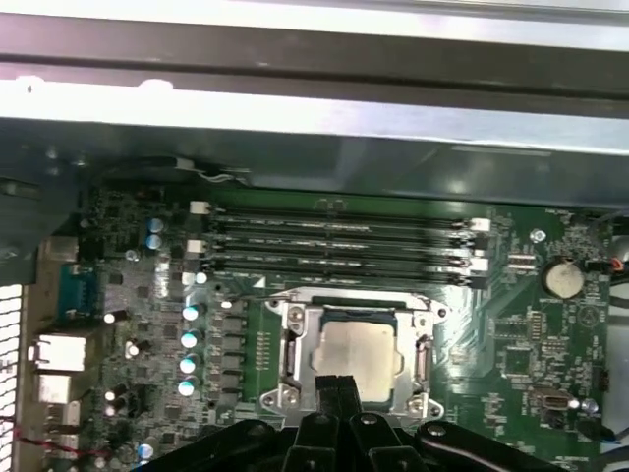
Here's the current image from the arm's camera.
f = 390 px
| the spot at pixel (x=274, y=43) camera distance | 0.069 meters |
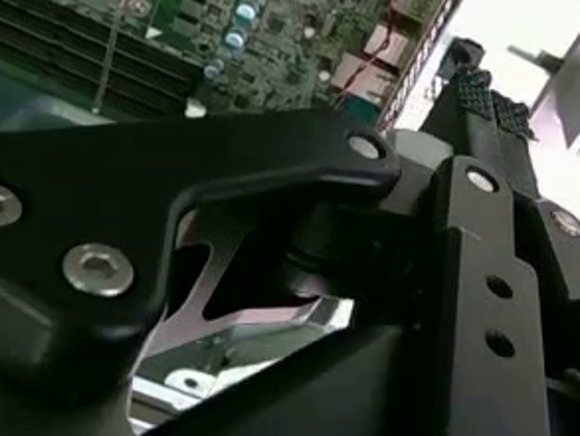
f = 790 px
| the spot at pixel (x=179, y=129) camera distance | 0.101 meters |
